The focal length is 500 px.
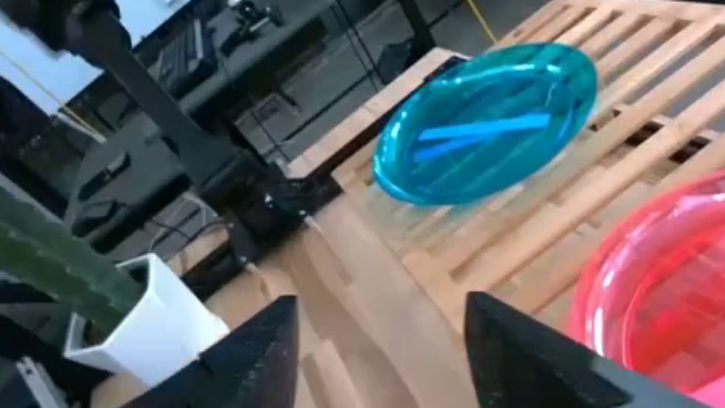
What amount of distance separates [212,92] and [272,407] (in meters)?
0.939

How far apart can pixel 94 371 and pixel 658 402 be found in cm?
81.4

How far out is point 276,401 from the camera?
7.9 centimetres

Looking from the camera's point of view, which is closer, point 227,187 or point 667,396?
point 667,396

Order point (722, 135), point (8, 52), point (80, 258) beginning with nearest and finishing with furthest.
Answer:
1. point (722, 135)
2. point (80, 258)
3. point (8, 52)

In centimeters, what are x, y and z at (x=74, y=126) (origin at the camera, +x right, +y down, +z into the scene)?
(-179.2, -48.0, 300.4)

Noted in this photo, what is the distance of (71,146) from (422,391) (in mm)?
3416

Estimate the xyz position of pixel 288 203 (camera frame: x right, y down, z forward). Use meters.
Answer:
(-0.108, 0.000, 0.723)

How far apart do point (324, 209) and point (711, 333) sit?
0.572m

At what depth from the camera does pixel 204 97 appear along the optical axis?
940 mm

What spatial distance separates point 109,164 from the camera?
1260mm

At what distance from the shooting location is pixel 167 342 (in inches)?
21.39

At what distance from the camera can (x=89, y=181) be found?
1260 millimetres

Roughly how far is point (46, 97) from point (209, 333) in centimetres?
296.4

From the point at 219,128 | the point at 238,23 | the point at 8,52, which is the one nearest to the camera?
the point at 219,128

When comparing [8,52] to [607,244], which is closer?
[607,244]

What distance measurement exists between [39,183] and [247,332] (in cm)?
382.4

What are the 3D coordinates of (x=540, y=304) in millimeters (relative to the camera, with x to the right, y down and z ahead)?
(86, 49, 242)

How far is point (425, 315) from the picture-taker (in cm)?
49.5

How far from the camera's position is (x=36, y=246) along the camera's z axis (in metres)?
0.480

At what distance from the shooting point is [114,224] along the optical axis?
97.6cm

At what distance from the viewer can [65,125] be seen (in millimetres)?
3045

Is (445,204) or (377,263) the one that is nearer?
(445,204)
